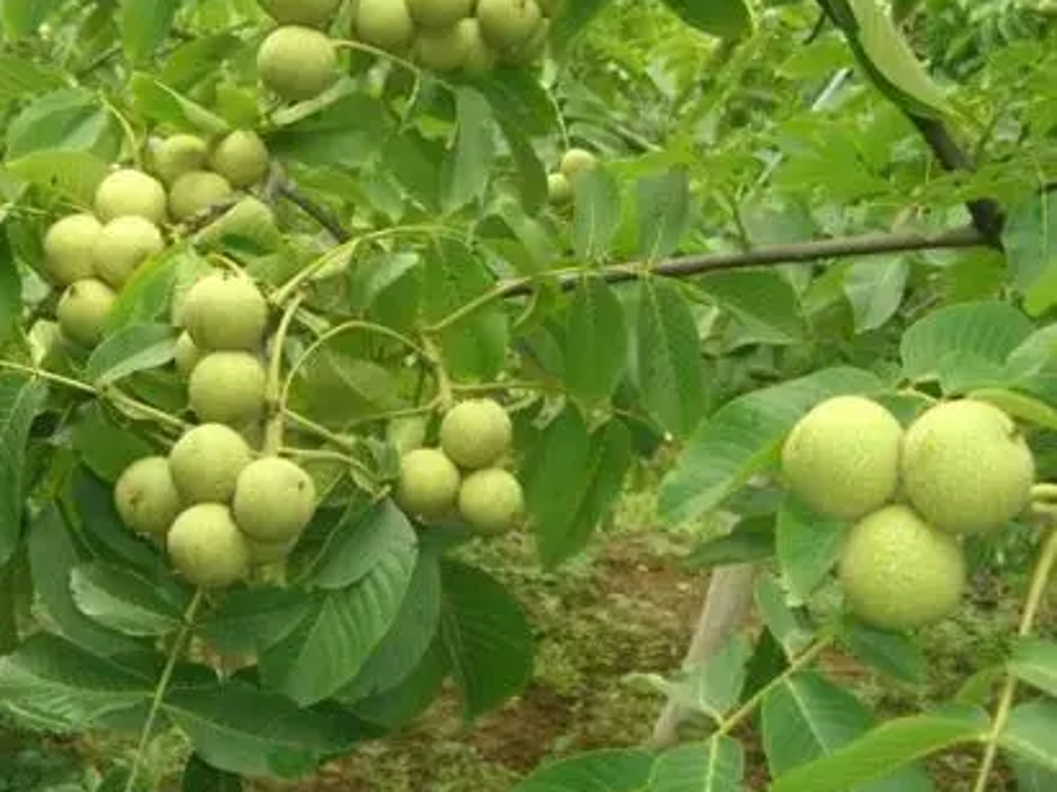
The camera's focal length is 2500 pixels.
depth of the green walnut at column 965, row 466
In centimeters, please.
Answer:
82.6 cm
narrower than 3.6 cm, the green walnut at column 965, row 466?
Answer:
No
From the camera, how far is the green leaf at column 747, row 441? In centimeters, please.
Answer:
90.2 cm
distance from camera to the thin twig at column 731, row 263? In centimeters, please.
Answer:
136.0 cm
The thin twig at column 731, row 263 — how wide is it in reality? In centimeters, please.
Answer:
0.8 cm
